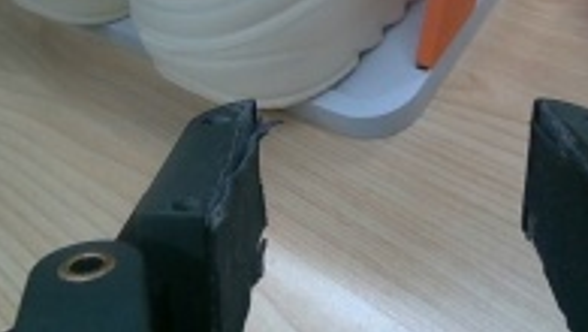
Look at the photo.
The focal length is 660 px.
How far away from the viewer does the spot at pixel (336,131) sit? 0.248 m.
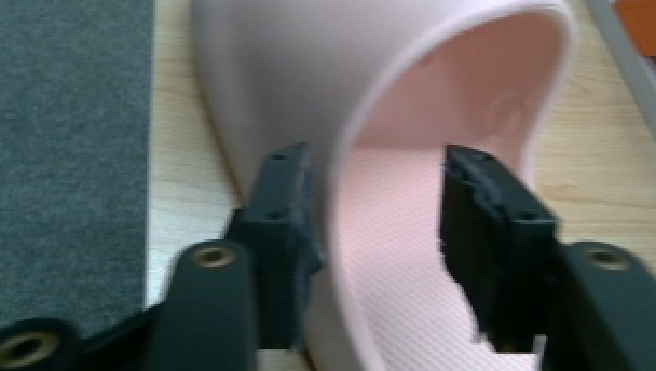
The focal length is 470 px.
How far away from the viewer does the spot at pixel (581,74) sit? 0.246 m.
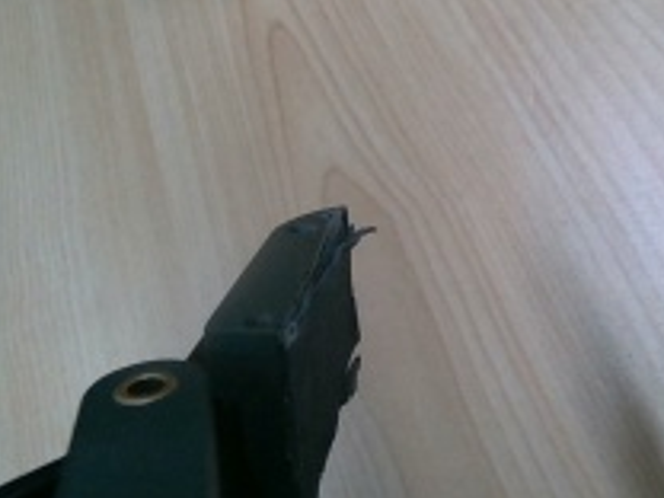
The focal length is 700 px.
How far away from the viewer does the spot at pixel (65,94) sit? 0.241 m.
